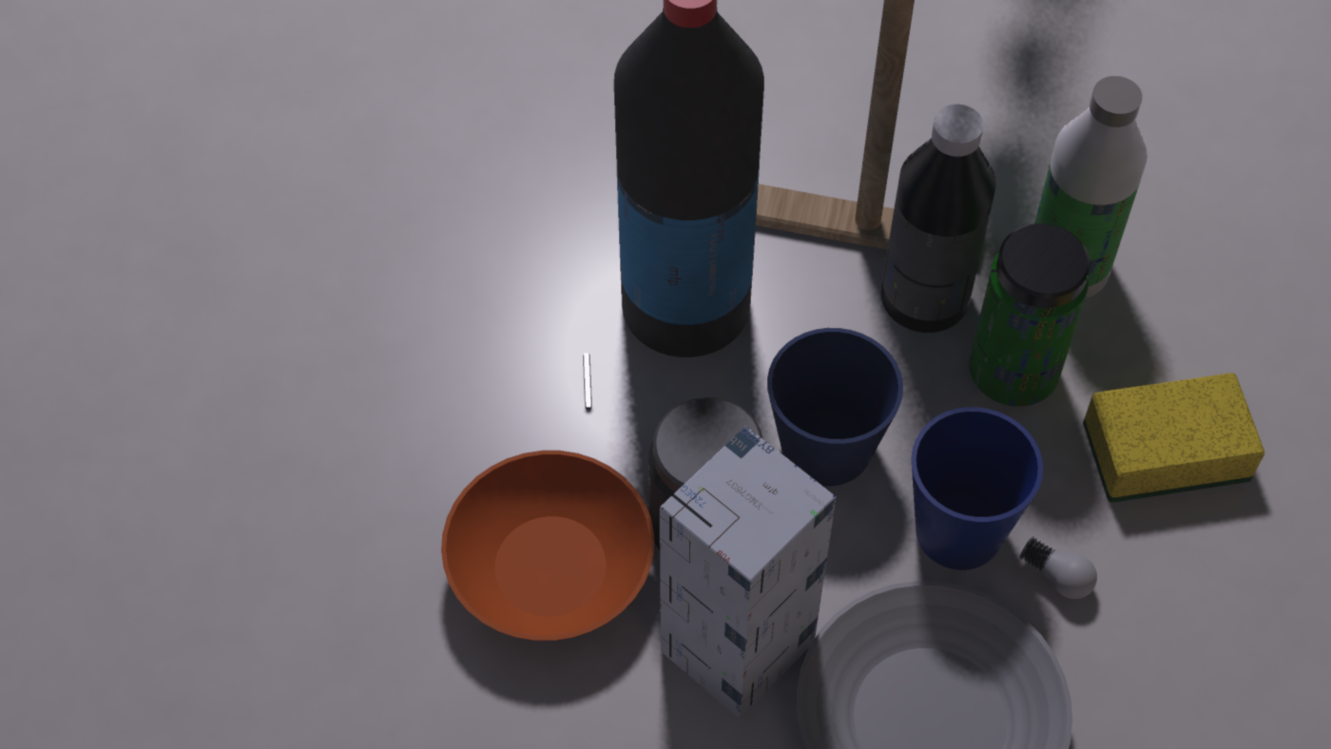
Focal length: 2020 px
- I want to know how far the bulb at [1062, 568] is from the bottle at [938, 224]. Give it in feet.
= 0.7
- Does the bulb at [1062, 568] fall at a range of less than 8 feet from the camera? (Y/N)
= Y.
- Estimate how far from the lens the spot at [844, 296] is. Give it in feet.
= 4.5
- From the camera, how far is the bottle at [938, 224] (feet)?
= 4.1
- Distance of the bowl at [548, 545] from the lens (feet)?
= 4.2
